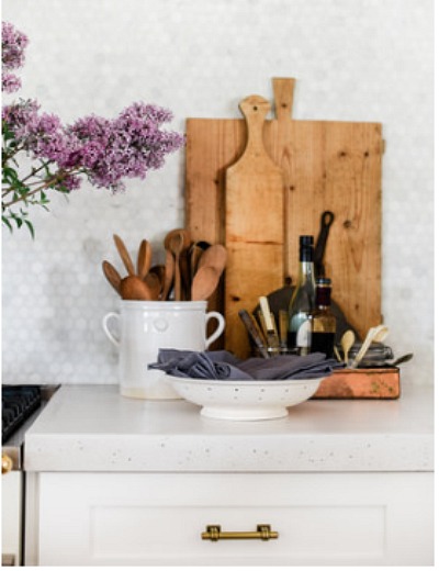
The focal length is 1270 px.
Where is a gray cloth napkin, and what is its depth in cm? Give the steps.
Location: (243, 367)
Edges: (150, 365), (341, 367)
Apparent span = sqrt((341 - 150)**2 + (367 - 365)**2) = 191 px
True span ~ 37.2 cm
Depth = focal length * true span / apparent span = 1270 * 37.2 / 191 = 247.4 cm
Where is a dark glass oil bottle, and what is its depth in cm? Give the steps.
Location: (302, 300)
Edges: (297, 353), (308, 236)
Apparent span = sqrt((308 - 297)**2 + (353 - 236)**2) = 118 px
True span ~ 25.9 cm
Depth = focal length * true span / apparent span = 1270 * 25.9 / 118 = 278.8 cm
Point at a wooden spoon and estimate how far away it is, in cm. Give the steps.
Location: (179, 253)
Edges: (177, 228), (180, 300)
Apparent span = sqrt((180 - 177)**2 + (300 - 228)**2) = 72 px
True span ~ 16.0 cm
Depth = focal length * true span / apparent span = 1270 * 16.0 / 72 = 282.2 cm
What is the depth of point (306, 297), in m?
2.828
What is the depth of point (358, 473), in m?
2.371
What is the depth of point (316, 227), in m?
2.968
